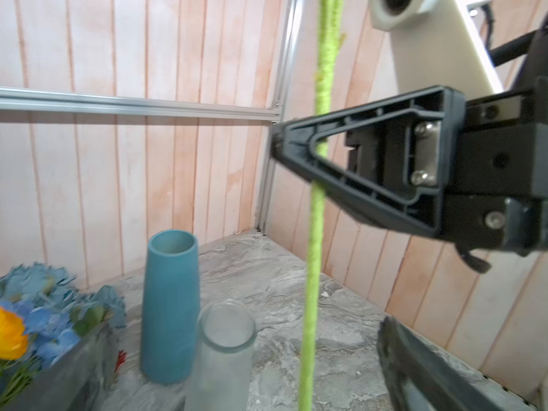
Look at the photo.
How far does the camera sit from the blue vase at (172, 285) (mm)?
373 millimeters
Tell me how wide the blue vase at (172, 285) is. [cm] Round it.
8 centimeters
